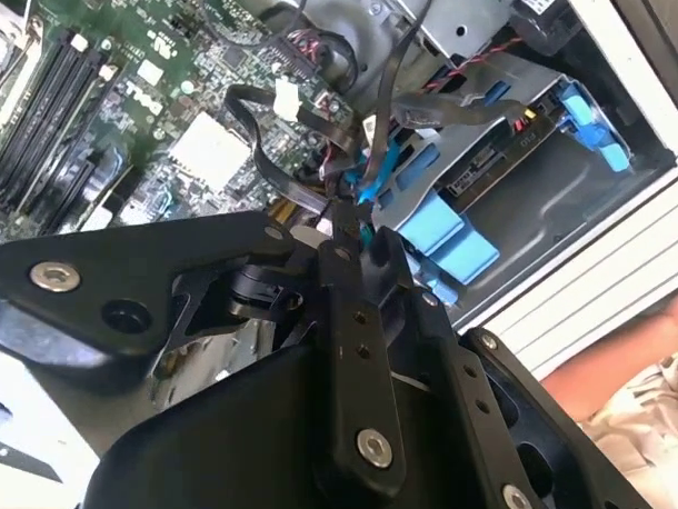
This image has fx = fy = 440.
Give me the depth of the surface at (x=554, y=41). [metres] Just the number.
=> 0.189
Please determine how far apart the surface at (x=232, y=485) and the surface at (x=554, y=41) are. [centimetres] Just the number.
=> 20.9
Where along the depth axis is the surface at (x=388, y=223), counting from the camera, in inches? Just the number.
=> 8.8
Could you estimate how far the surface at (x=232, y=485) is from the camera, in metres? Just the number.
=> 0.058
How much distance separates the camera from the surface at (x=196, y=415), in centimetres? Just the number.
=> 6.4
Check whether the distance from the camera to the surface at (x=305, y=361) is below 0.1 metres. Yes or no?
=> yes
